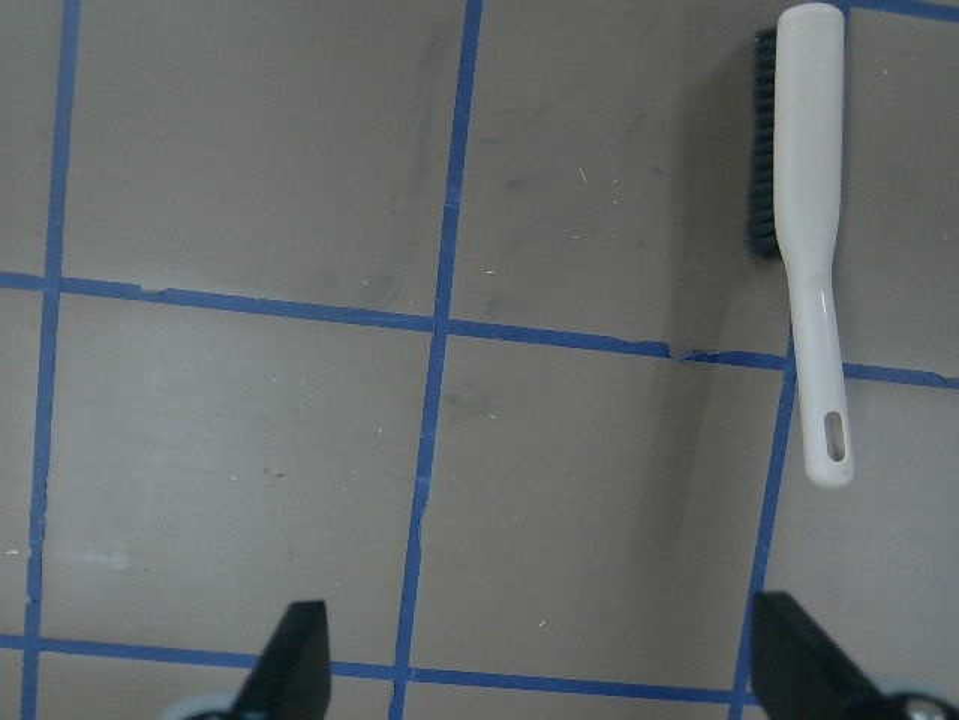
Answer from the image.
Question: How far laterally do the gripper fingers have to travel to be aligned with the brush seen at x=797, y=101? Roughly is fine.
Answer: Right by 0.17 meters.

Question: How much more forward travel do the fingers need to be level with the brush? Roughly is fine.
Answer: 0.26 meters.

Question: Hand frame: the brush's up/down offset from the tool axis? Roughly is fine.
Answer: Up by 0.18 meters.

